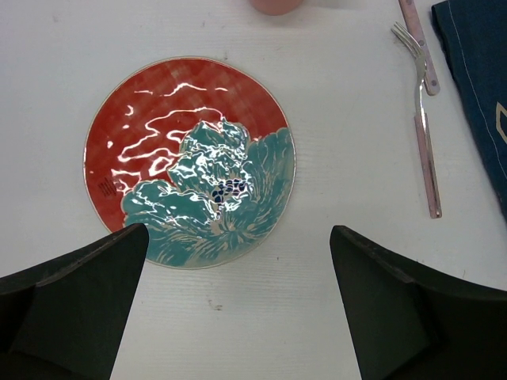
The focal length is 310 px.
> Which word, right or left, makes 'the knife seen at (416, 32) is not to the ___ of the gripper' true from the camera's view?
left
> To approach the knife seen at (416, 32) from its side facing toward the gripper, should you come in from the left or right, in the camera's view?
left
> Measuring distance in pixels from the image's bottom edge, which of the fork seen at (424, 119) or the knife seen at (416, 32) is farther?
the knife
